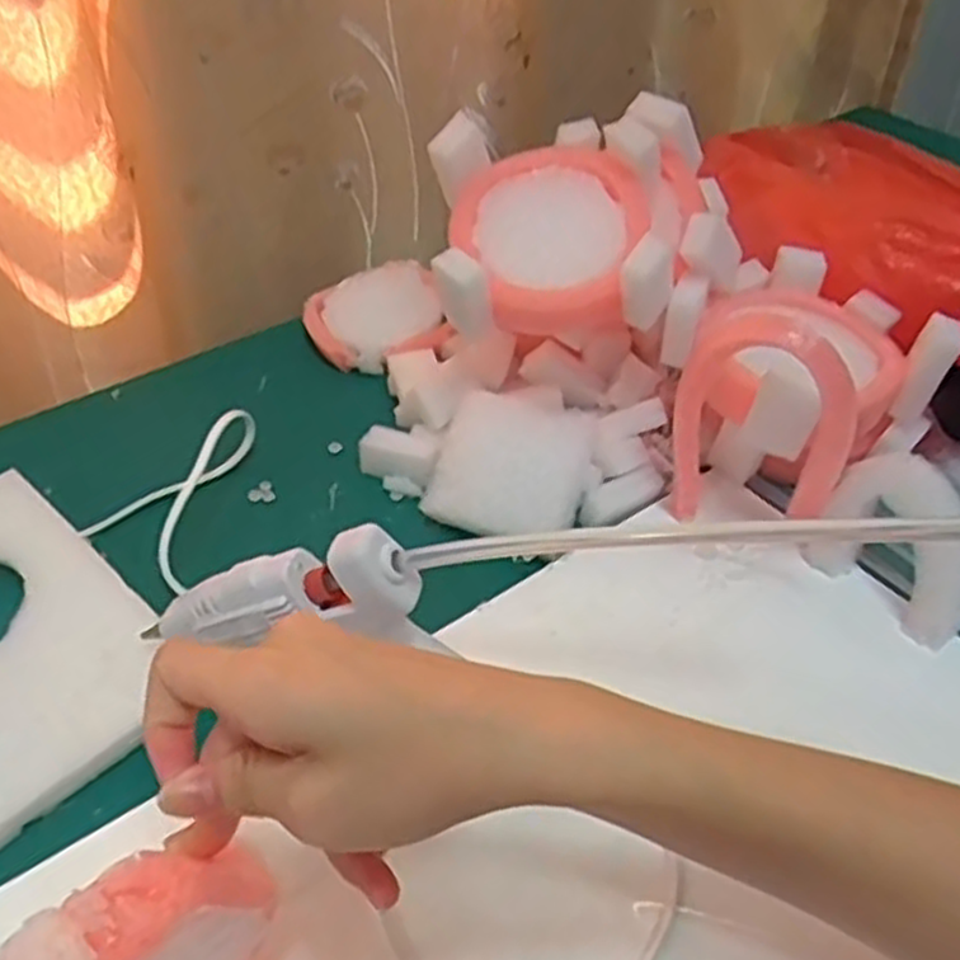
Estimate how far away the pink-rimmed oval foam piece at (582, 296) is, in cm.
48.0
